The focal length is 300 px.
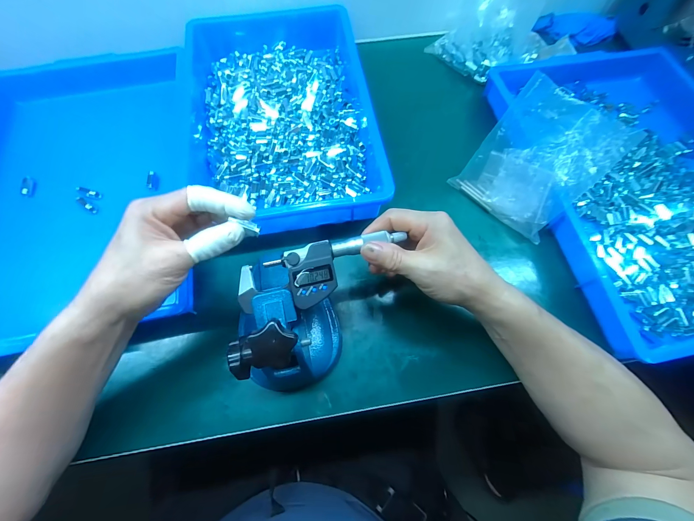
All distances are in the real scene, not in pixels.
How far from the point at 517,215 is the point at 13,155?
713 mm

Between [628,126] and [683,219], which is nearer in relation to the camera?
[683,219]

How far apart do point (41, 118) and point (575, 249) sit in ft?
2.517

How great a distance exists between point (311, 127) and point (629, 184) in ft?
1.420

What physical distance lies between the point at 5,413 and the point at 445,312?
39.5 centimetres

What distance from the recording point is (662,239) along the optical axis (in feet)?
1.214

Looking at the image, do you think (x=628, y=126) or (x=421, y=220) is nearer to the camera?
(x=421, y=220)

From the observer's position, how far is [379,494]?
1.482 feet

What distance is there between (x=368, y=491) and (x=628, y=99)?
2.387 ft

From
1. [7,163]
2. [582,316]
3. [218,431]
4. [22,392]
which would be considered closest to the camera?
[22,392]

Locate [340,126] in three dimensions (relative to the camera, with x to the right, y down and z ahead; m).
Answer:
(-0.009, -0.191, 0.425)

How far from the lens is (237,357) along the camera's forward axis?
0.253m

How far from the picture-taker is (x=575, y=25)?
1.706 feet

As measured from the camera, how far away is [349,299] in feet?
1.172

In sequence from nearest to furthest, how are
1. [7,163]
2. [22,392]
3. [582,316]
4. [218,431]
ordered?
[22,392]
[218,431]
[582,316]
[7,163]

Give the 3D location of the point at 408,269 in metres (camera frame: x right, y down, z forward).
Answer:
(0.055, 0.008, 0.266)

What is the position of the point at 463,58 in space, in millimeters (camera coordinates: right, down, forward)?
(190, -328, 485)

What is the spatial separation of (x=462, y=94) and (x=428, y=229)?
14.63 inches

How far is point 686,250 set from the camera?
14.57 inches

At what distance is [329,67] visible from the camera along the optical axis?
0.464m

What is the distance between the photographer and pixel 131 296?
0.736ft

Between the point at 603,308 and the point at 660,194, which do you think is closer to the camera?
the point at 603,308

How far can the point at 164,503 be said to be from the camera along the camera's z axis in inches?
18.24
